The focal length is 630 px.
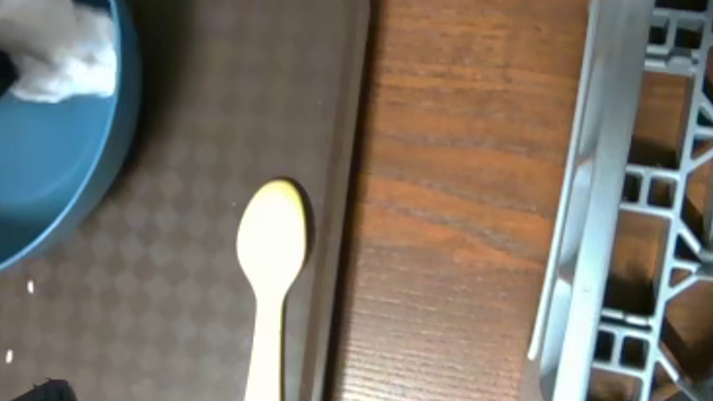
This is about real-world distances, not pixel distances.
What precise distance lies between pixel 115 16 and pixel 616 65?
0.216 m

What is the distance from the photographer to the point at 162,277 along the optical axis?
1.064 feet

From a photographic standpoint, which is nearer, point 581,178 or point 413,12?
point 581,178

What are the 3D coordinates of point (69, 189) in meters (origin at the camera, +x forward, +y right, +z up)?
(0.336, -0.150, 0.006)

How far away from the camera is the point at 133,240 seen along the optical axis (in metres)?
0.330

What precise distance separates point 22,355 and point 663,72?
348 mm

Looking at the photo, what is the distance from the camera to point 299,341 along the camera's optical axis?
0.303 m

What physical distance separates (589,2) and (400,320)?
16.3cm

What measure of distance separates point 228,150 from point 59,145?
0.319ft

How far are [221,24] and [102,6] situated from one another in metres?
0.059

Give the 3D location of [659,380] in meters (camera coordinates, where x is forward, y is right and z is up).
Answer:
(0.256, 0.126, -0.075)

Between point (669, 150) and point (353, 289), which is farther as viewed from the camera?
point (353, 289)

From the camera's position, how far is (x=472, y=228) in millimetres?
289

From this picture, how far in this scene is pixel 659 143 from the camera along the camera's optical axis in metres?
0.266

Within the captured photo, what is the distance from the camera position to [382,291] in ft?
0.979

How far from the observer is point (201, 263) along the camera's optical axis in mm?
319

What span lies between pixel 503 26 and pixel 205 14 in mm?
151

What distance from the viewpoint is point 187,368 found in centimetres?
31.8

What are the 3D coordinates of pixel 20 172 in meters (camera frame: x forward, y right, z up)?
(0.348, -0.182, 0.015)

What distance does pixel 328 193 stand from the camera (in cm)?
30.4

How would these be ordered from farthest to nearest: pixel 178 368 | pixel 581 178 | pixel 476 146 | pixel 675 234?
pixel 178 368
pixel 476 146
pixel 675 234
pixel 581 178

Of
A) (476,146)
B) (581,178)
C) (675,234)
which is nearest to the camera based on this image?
(581,178)

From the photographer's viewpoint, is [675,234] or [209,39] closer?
[675,234]
